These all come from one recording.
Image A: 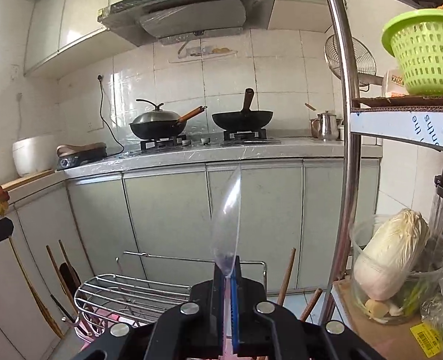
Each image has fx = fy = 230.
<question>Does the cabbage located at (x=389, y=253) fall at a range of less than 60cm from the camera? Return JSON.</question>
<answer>{"result": true}</answer>
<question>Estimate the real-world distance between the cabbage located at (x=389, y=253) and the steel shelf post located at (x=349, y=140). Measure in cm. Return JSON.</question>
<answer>{"result_cm": 23.3}</answer>
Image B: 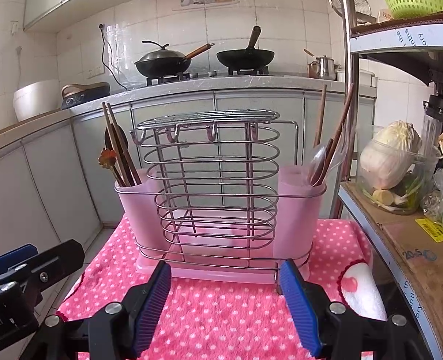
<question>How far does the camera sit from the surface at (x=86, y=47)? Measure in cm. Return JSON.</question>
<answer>{"result_cm": 128.9}</answer>
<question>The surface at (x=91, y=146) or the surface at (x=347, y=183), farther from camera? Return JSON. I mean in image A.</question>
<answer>{"result": "surface at (x=91, y=146)"}</answer>
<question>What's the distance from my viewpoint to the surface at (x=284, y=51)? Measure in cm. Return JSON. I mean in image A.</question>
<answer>{"result_cm": 126.1}</answer>
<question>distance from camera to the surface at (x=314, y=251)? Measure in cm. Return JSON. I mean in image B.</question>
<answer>{"result_cm": 35.4}</answer>
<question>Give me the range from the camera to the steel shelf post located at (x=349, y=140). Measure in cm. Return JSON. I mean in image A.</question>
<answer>{"result_cm": 39.7}</answer>
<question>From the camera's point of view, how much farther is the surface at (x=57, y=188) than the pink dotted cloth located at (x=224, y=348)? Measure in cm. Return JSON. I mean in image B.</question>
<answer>{"result_cm": 66.8}</answer>
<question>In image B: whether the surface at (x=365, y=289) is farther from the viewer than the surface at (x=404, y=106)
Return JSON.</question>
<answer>{"result": false}</answer>
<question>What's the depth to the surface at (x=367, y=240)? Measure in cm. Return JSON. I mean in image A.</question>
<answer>{"result_cm": 38.5}</answer>
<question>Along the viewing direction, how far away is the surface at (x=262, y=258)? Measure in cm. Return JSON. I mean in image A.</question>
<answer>{"result_cm": 98.9}</answer>
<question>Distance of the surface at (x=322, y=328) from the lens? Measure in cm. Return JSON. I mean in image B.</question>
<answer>{"result_cm": 6.2}</answer>
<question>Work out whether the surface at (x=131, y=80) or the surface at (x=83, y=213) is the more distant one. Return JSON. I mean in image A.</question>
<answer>{"result": "surface at (x=131, y=80)"}</answer>
